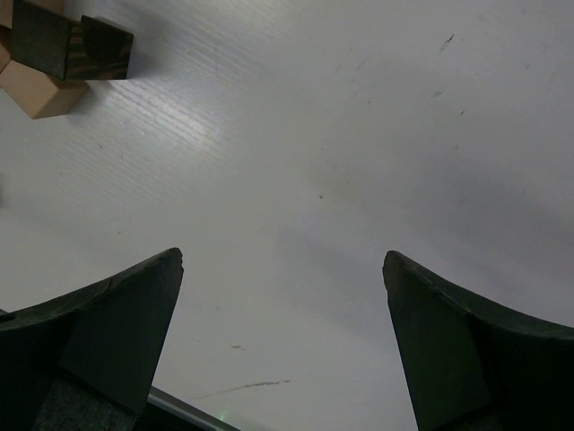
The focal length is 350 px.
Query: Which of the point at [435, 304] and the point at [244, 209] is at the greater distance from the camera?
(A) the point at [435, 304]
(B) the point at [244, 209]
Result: B
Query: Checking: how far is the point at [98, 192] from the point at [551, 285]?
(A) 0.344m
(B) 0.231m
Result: A
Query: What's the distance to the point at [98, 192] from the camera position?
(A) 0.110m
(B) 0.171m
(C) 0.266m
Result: C
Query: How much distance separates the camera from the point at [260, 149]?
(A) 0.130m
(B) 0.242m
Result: B
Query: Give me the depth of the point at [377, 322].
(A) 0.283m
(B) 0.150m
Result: A
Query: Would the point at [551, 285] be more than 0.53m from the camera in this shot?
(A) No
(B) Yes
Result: A
